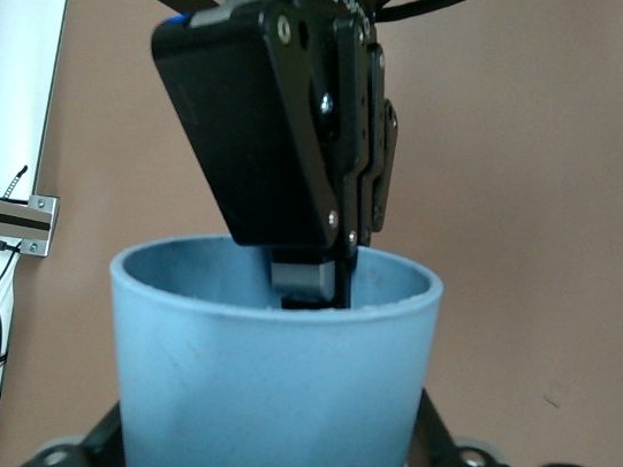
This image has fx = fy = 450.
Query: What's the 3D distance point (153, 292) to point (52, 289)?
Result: 58.4 centimetres
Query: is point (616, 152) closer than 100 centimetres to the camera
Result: Yes
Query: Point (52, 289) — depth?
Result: 58.3 centimetres
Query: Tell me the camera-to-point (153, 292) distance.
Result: 9.4 centimetres
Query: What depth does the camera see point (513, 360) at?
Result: 51.1 centimetres
